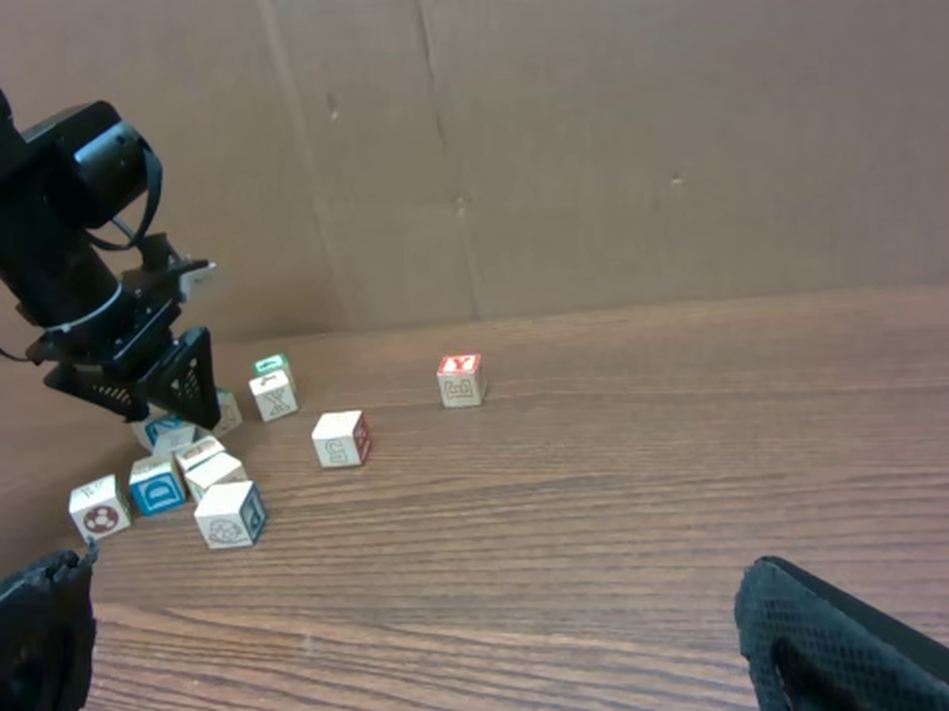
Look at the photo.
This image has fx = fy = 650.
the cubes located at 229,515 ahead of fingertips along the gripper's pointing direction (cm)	24.4
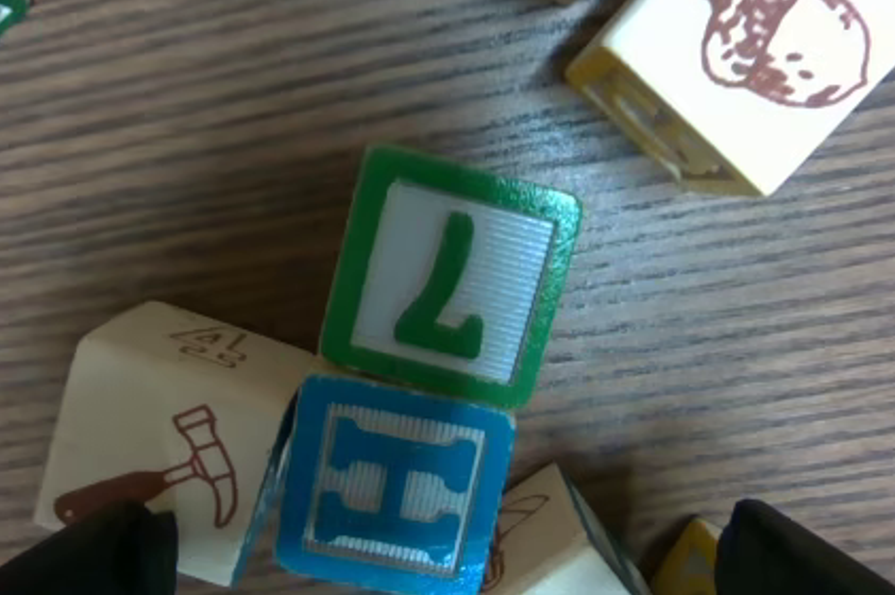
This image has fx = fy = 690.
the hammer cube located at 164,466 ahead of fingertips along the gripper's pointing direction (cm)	0.6
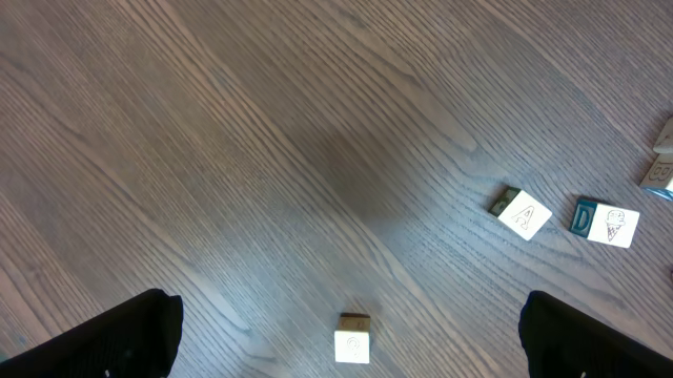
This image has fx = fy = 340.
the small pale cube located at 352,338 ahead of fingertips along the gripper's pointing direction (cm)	14.3
